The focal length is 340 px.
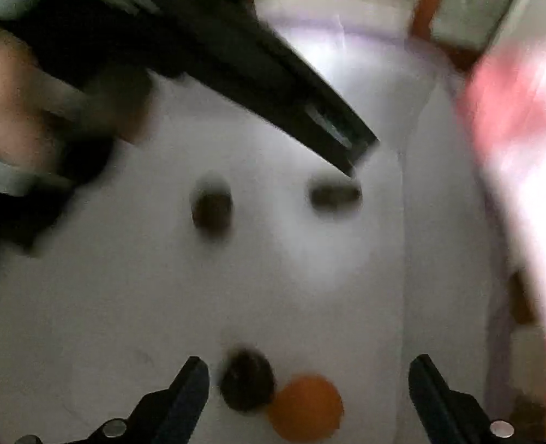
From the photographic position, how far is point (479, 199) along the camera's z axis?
160 millimetres

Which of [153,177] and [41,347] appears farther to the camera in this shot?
[153,177]

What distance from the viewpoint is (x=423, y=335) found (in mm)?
190

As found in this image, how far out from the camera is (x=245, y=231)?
0.860ft

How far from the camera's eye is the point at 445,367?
15.2 centimetres

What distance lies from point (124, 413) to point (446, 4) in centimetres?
156.2

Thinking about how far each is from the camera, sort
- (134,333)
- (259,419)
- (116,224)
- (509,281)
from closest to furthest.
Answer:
(509,281) < (259,419) < (134,333) < (116,224)

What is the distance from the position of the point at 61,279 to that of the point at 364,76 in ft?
0.961

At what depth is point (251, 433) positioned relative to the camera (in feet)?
0.619

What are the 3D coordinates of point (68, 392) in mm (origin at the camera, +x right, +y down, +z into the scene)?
(-158, 117, 193)

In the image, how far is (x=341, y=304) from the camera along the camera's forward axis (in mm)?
234

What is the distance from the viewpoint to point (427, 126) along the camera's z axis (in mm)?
245

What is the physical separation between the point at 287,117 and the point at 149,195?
0.218 m

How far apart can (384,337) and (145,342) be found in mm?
174

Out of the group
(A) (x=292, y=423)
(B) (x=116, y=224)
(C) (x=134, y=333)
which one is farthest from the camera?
(B) (x=116, y=224)

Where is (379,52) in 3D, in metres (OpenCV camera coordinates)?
(0.076, -0.132, 0.223)

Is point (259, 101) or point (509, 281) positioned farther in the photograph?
point (509, 281)

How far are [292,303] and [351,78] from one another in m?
0.183

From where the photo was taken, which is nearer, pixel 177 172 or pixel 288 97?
pixel 288 97

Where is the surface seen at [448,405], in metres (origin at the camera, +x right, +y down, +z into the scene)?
(0.046, 0.048, 0.070)

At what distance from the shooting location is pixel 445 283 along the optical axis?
180mm

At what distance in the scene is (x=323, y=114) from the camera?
0.097 m

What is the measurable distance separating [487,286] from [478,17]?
58.04 inches
